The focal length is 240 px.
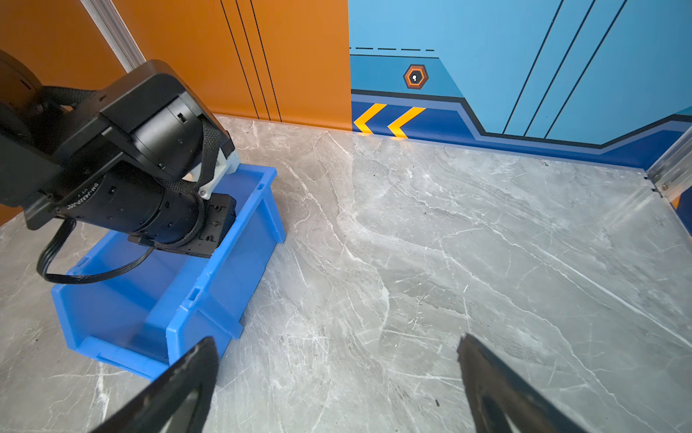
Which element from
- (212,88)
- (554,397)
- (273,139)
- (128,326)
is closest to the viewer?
(554,397)

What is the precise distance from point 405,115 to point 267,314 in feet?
1.496

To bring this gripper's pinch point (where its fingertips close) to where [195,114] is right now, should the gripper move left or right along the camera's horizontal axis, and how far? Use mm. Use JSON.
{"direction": "left", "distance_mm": 104}

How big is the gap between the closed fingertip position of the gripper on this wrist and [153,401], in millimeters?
57

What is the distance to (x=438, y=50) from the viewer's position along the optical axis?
0.432 m

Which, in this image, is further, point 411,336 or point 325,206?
point 325,206

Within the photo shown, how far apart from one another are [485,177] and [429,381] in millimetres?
335

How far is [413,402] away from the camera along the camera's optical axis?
246mm

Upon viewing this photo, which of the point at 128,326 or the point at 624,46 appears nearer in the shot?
the point at 128,326

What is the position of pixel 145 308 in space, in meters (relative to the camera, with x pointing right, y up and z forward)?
(-0.255, -0.123, 0.321)

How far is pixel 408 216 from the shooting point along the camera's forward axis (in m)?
0.397

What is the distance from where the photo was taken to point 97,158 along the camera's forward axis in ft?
0.529

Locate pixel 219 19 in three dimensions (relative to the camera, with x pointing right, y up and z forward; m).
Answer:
(-0.258, 0.386, 0.526)

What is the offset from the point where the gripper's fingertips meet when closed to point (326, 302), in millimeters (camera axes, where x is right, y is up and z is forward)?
(-14, -65, 224)

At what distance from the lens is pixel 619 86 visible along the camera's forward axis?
0.383 meters

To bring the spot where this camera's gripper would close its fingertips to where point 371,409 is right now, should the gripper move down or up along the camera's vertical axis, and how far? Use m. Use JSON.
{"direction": "down", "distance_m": 0.140}

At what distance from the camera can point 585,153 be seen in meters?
0.462

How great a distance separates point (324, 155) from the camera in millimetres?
519

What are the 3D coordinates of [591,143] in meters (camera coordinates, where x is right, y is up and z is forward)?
(0.470, 0.114, 0.448)

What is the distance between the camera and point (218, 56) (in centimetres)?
59.0

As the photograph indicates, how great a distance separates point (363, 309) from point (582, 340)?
244 mm

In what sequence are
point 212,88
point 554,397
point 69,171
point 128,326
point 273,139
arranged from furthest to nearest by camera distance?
1. point 212,88
2. point 273,139
3. point 128,326
4. point 554,397
5. point 69,171

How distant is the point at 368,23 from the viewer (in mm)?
439

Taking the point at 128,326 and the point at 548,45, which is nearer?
the point at 128,326

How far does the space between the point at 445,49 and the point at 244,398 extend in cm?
56.3

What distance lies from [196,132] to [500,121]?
52.8 cm
